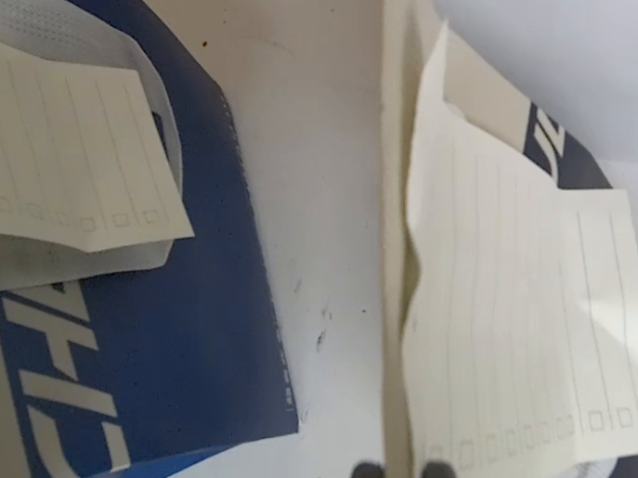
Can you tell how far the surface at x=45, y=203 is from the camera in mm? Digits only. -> 194
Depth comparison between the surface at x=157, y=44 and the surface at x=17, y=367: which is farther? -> surface at x=157, y=44
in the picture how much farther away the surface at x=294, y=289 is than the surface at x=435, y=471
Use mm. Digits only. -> 261
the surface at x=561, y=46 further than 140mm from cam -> yes
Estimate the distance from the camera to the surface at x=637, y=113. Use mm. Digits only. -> 302
